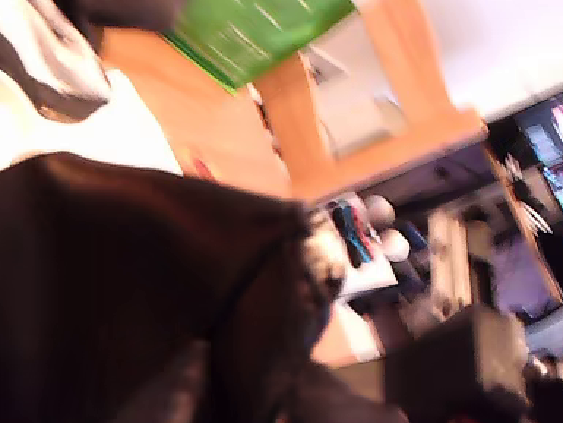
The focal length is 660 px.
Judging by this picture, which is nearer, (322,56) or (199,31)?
(199,31)

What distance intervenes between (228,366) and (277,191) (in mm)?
473

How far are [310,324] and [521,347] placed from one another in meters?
0.10

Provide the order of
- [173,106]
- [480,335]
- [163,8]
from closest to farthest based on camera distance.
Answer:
[480,335] → [163,8] → [173,106]

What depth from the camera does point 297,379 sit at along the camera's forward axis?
0.11 metres

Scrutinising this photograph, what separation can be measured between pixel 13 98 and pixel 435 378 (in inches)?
9.24

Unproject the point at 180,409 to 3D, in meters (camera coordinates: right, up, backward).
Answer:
(-0.016, -0.031, -0.102)

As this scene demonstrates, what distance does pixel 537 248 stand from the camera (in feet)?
9.60

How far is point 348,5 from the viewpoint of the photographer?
53.0 cm

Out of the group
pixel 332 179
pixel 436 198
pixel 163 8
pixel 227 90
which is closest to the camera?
pixel 163 8

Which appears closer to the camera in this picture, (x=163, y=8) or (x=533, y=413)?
(x=533, y=413)

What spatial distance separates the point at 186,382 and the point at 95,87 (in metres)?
0.28

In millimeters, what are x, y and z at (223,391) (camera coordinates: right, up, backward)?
(-11, -33, -119)

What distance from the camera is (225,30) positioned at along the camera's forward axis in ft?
1.68

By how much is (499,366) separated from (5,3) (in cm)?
27.8

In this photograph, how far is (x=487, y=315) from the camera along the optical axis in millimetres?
185

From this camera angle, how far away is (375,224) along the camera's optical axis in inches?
84.75

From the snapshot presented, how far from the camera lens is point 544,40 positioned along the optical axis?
204.6cm

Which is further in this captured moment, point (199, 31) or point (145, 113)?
point (199, 31)

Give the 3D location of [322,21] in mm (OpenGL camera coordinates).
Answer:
(32, 152, -536)

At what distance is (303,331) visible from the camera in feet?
0.38

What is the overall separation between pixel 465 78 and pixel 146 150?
69.36 inches

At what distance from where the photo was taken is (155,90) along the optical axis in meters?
0.46
